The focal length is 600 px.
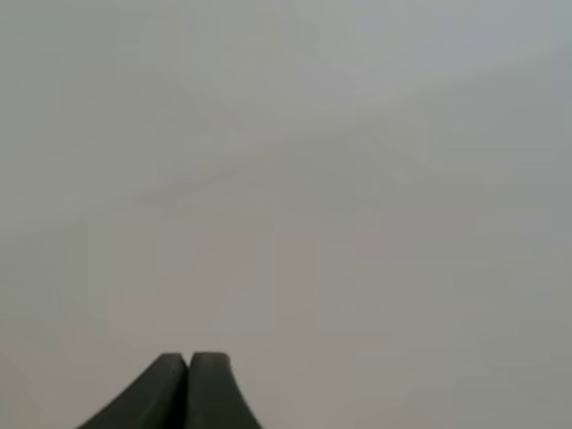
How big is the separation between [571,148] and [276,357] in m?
0.19

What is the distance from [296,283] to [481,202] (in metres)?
0.10

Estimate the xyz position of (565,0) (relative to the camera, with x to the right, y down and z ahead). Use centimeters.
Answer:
(11.1, -8.5, 24.1)

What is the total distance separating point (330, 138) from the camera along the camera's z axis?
27.7cm

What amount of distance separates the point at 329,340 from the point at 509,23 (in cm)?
18.4

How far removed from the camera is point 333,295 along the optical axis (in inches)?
12.53

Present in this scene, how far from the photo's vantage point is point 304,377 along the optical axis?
13.66 inches

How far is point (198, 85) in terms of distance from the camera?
269mm

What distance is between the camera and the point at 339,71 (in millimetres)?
261

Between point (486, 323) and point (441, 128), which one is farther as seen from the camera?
point (486, 323)

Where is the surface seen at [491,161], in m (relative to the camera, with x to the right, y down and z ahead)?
(0.093, -0.024, 0.276)

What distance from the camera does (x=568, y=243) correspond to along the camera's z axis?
0.29m

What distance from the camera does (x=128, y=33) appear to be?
26.0cm

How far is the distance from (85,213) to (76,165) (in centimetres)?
2.7

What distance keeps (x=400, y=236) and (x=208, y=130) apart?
10.7cm

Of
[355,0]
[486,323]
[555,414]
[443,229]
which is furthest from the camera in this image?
[555,414]

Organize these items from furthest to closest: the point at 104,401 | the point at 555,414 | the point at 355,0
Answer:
the point at 104,401 → the point at 555,414 → the point at 355,0

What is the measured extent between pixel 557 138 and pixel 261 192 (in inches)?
5.36

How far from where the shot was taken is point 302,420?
0.36 meters

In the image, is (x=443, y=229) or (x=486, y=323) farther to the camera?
(x=486, y=323)

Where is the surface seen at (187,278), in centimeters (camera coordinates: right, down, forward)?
(-5.3, 3.5, 32.1)

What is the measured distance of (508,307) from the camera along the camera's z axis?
31.3 cm

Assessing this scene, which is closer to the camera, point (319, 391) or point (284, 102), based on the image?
point (284, 102)
